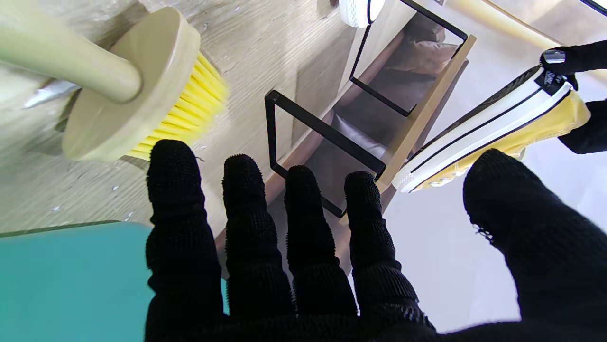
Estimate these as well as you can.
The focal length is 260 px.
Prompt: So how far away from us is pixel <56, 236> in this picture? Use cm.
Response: 14.9

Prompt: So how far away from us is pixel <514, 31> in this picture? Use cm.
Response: 79.5

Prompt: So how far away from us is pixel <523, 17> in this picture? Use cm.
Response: 81.9

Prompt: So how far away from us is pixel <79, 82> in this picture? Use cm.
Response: 9.8

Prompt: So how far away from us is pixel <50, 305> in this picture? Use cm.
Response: 11.4

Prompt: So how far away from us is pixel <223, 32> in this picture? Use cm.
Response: 18.0

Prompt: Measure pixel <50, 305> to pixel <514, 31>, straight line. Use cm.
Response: 112.6

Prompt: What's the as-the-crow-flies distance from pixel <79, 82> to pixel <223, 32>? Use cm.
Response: 10.7

